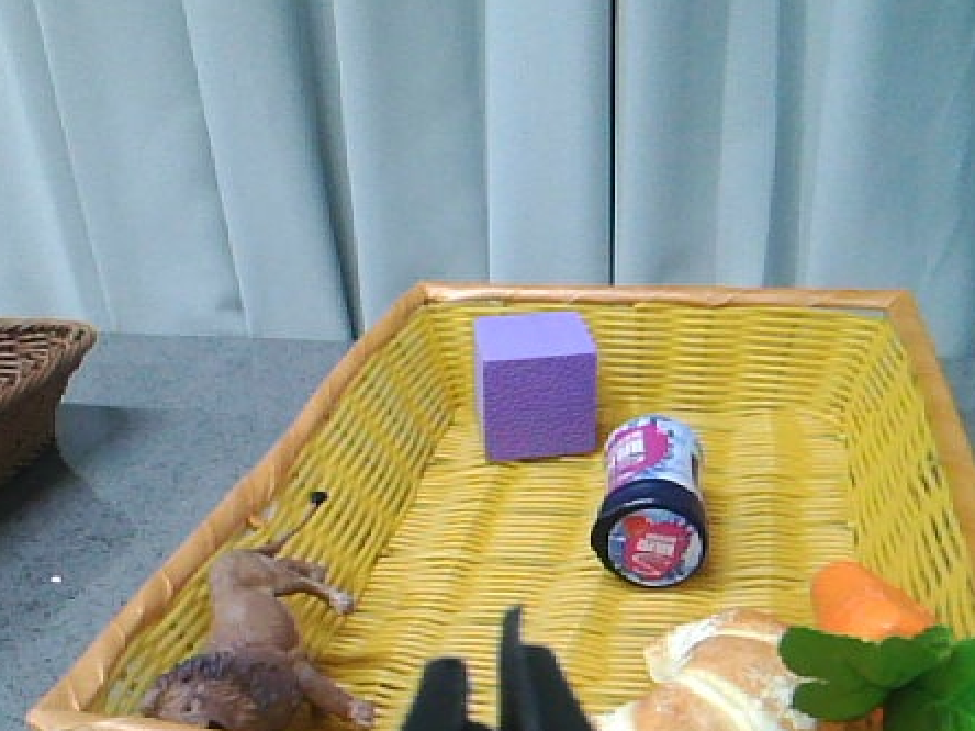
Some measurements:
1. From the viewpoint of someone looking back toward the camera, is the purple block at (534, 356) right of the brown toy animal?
no
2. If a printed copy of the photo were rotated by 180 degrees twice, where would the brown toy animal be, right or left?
left
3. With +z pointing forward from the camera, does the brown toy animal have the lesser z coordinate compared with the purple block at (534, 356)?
yes
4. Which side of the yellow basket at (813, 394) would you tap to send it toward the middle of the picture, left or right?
right
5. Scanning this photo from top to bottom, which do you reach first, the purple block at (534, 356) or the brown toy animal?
the purple block
